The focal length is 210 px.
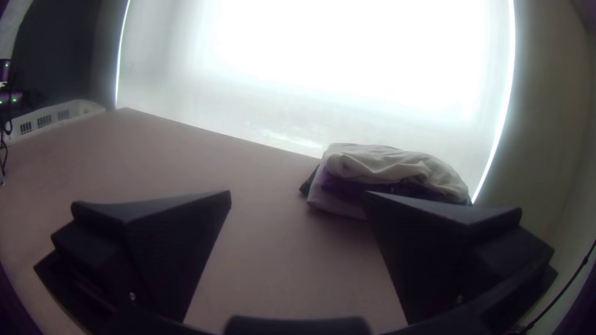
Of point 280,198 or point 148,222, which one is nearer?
point 148,222

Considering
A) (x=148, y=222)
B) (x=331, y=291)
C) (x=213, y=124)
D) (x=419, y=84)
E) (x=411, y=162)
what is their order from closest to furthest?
(x=148, y=222) → (x=331, y=291) → (x=411, y=162) → (x=419, y=84) → (x=213, y=124)

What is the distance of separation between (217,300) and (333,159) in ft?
0.823

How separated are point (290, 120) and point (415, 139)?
0.420 meters

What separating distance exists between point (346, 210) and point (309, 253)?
108 mm

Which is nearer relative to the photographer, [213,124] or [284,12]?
[284,12]

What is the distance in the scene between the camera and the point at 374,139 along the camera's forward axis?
0.655 metres

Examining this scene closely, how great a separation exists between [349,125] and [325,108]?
94mm

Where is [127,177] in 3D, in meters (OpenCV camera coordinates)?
(-0.321, 0.067, 0.301)

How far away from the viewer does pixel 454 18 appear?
0.485 meters

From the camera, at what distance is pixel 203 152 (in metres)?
0.482

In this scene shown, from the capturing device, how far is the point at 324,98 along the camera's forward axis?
662 mm

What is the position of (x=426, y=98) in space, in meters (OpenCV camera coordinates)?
(0.408, -0.138, 0.585)

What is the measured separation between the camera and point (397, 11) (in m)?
0.537

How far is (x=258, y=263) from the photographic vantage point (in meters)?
0.221

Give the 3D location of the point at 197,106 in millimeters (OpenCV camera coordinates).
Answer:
(-401, -142, 773)

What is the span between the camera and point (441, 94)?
0.568 m

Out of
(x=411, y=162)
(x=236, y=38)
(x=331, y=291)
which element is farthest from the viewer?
(x=236, y=38)

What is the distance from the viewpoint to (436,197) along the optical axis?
0.955 feet

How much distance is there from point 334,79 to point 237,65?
0.340 meters

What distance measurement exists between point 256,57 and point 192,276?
0.709m

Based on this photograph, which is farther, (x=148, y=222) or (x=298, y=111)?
(x=298, y=111)

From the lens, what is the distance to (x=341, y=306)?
6.92 inches
